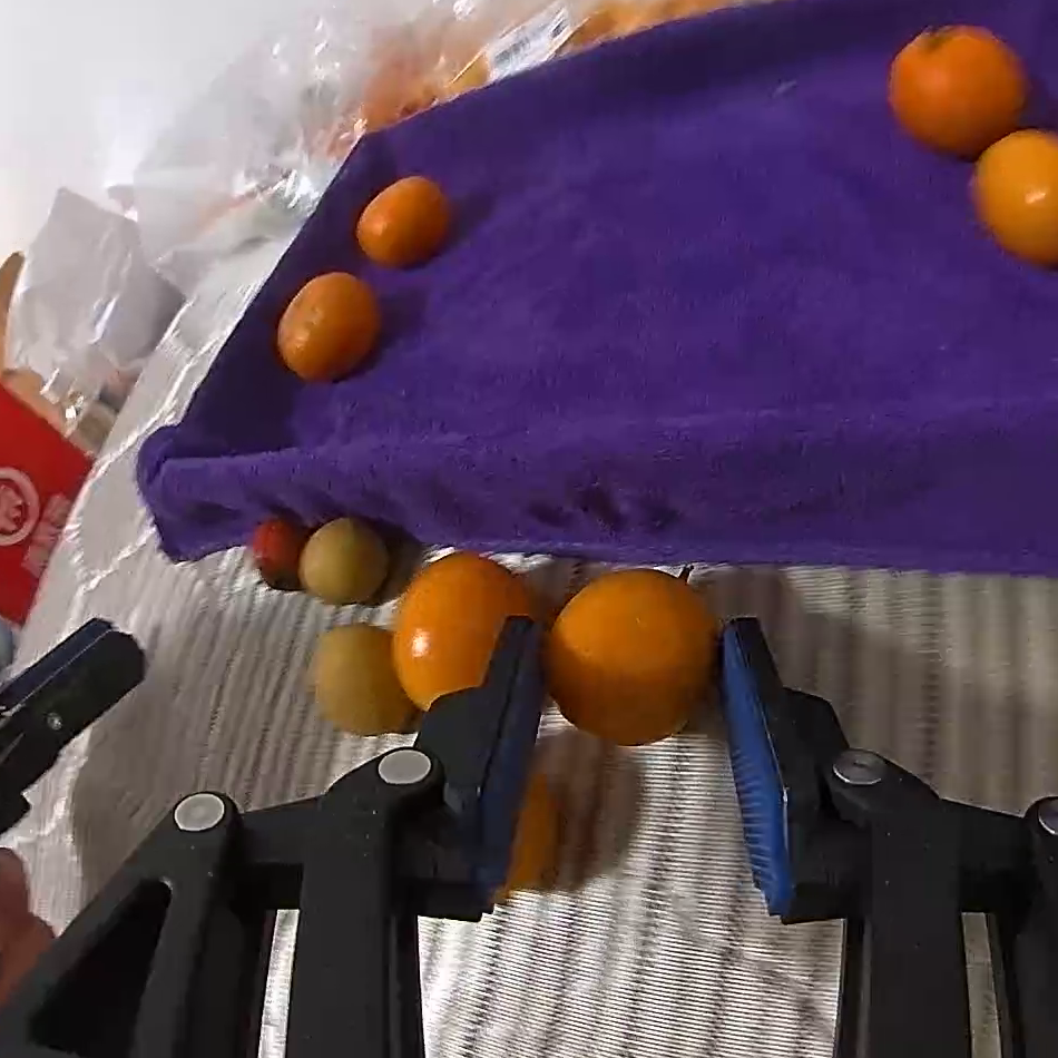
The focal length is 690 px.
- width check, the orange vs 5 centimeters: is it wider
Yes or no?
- No
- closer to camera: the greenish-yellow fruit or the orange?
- The orange
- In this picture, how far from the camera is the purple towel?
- 16.5 centimeters
